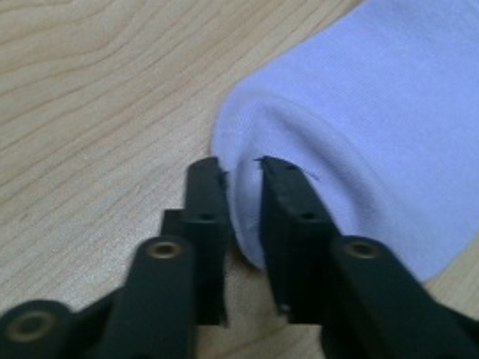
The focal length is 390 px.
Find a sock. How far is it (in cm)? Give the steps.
Pixel: (414, 105)
Edges: (334, 24), (478, 230)
Apparent size = sqrt((478 - 334)^2 + (230 - 24)^2) = 251 px
Actual size ≈ 8.5 cm
Distance = focal length * actual size / apparent size = 390 * 8.5 / 251 = 13.2 cm
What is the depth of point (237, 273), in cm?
10.0
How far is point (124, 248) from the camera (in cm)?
10.7
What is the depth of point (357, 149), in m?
0.12
